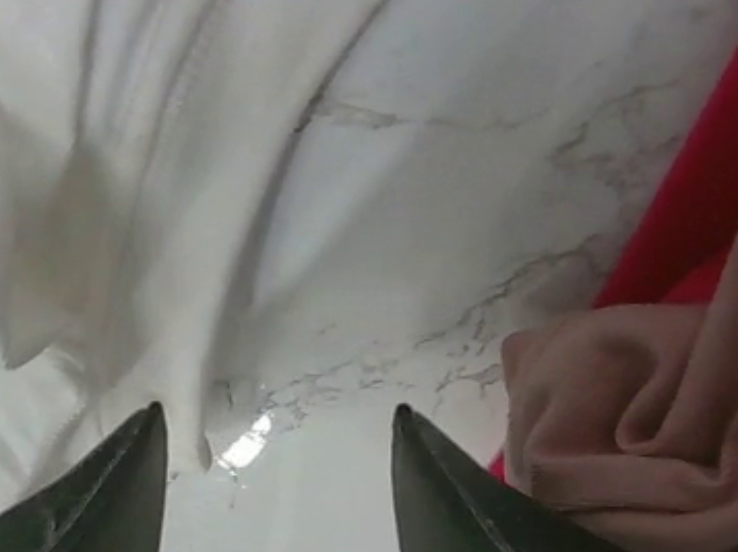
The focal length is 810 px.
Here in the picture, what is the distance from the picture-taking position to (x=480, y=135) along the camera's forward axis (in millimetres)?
134

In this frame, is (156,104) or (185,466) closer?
(156,104)

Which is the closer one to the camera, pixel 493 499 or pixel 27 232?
pixel 493 499

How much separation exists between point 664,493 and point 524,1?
0.234 feet

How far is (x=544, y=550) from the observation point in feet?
0.28

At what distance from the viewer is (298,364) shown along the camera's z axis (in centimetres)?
17.3

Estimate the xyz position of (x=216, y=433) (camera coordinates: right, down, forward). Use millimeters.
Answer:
(-37, 38, 191)

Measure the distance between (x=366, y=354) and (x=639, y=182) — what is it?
6.3cm

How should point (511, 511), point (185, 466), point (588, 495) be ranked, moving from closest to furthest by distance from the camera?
point (511, 511)
point (588, 495)
point (185, 466)

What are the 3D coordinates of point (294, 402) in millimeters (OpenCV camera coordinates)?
(-17, 29, 181)

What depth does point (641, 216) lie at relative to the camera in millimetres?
142

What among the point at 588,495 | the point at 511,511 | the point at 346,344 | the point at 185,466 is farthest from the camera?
the point at 185,466

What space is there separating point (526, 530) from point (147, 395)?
0.10m

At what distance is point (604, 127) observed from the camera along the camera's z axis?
132 millimetres

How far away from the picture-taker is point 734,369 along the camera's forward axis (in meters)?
0.11

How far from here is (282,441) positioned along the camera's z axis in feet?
0.63

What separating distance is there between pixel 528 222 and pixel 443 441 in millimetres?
42

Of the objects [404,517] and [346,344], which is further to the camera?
[346,344]

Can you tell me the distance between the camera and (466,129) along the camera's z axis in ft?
0.44

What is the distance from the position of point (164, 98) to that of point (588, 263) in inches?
3.13

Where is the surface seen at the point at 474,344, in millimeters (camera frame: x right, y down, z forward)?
(21, 14, 165)

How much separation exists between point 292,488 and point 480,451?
0.05 metres

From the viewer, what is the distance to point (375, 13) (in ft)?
0.40
